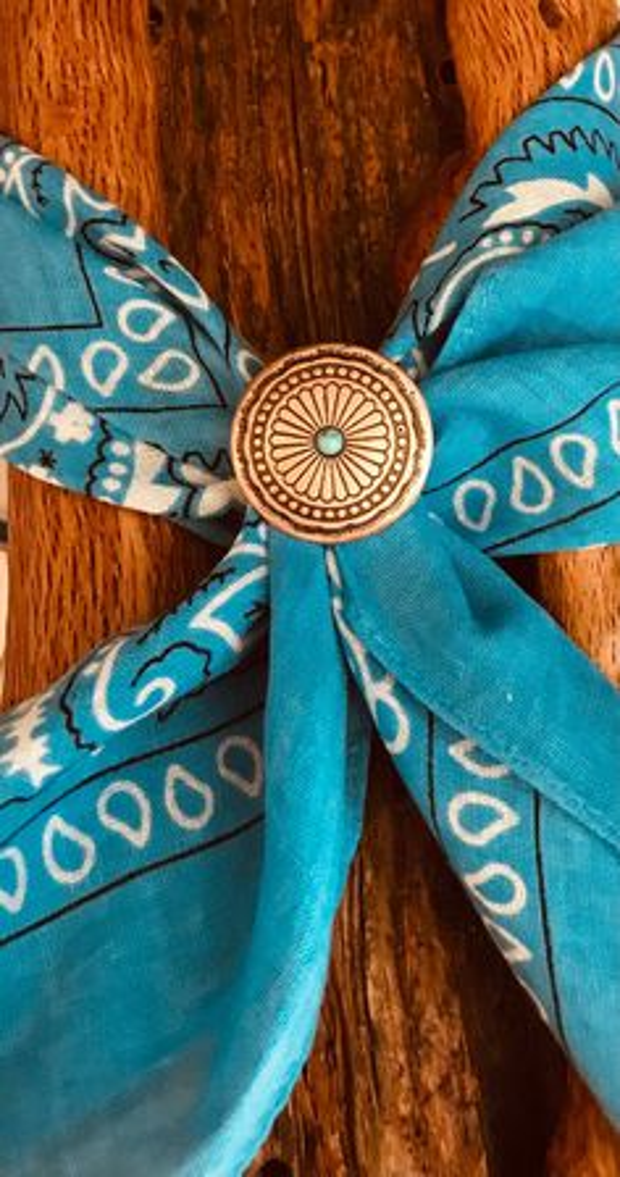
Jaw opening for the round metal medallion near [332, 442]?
Roughly 3.2 cm.

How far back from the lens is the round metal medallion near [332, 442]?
The round metal medallion near [332, 442] sits about 34.9 cm away.

